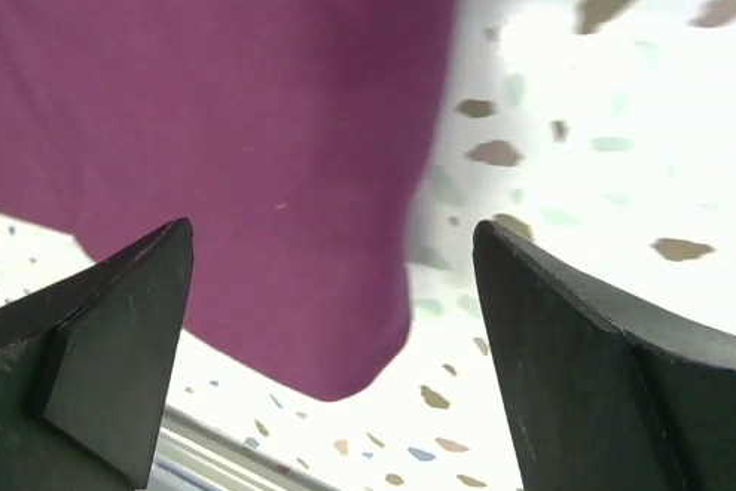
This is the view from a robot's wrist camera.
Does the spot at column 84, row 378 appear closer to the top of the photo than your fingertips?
No.
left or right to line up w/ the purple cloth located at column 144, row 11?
It's left for the purple cloth located at column 144, row 11.
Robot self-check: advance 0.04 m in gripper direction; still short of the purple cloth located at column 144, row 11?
yes
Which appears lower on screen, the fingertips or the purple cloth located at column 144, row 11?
In the shot, the fingertips appear lower than the purple cloth located at column 144, row 11.
